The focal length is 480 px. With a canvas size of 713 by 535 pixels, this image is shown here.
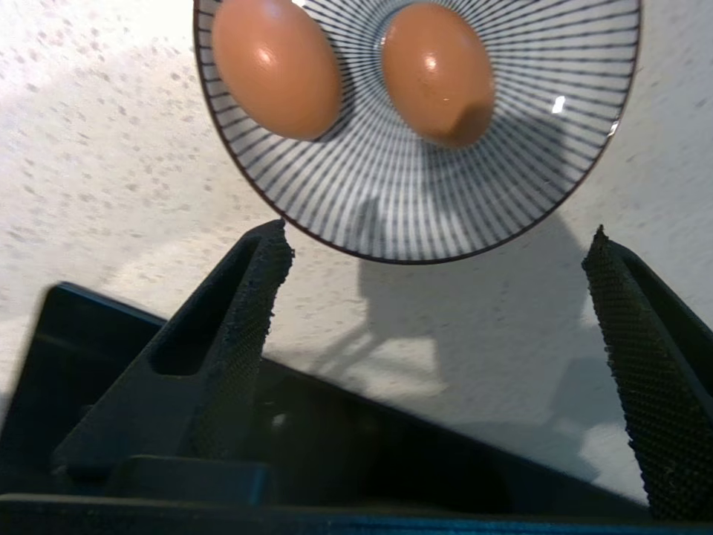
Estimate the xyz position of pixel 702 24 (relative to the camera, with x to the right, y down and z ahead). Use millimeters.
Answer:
(171, -120, 223)

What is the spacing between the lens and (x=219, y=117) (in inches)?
8.18

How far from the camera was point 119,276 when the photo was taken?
0.849ft

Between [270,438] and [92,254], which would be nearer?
[92,254]

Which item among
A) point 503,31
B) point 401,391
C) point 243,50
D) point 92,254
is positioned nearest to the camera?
point 243,50

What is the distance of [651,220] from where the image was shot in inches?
10.16

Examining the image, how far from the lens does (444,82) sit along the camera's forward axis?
185mm

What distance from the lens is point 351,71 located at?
0.727 ft

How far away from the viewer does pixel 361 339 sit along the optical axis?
0.911 ft

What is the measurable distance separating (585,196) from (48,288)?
0.940 ft

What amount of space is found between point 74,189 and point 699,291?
0.352 meters

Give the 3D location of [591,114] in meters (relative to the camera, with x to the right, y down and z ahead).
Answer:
(0.109, -0.071, 0.213)

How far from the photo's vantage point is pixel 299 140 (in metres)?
0.209

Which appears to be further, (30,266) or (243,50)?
(30,266)

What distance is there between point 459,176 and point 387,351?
11.0cm

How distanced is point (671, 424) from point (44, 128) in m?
0.267

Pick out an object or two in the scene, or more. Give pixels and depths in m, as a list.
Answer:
- striped dish [420,200]: 0.237 m

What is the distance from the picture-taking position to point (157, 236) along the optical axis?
0.826 ft
